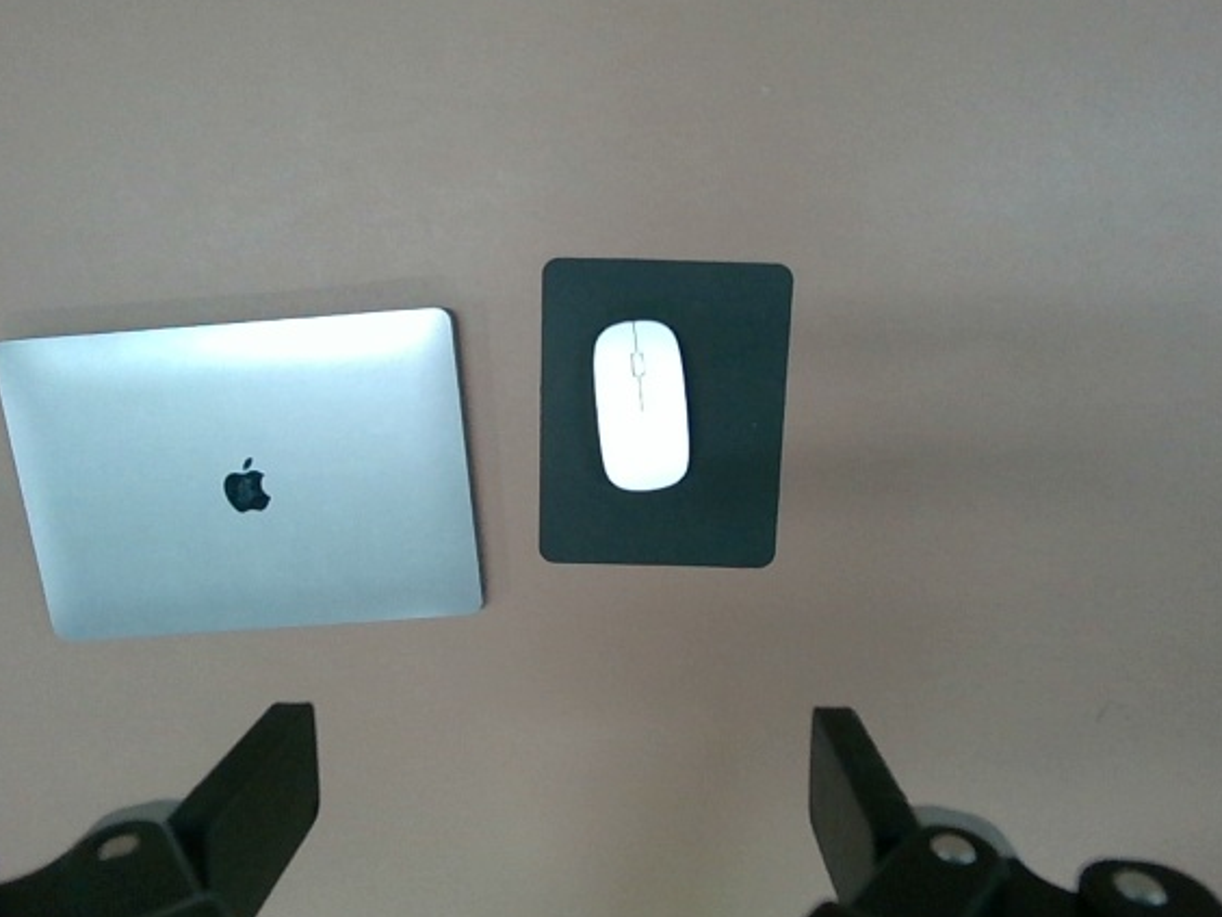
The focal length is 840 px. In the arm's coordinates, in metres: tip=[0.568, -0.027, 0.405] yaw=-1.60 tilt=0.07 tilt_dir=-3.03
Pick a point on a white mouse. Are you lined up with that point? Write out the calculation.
White mouse: at (642, 404)
Spot straight below the gripper: (594, 427)
Offset right in the picture ≈ 0.031 m
Offset up in the picture ≈ 0.018 m
Picture right, in the arm's axes = (cos(yaw), sin(yaw)) = (cos(-1.60), sin(-1.60)) = (-0.029, -1.000)
Picture up, in the arm's axes = (-sin(yaw), cos(yaw)) = (1.000, -0.029)
Move = offset right × picture right + offset up × picture up = 0.031 × (-0.029, -1.000) + 0.018 × (1.000, -0.029) = (0.017, -0.032) m
Target = tip + move = (0.568, -0.027) + (0.017, -0.032) = (0.585, -0.059) m
Distance to move = √(0.017² + (-0.032)²) = 0.036 m
Lined up (within 0.02 m)? 0.036 ≥ 0.02, so no
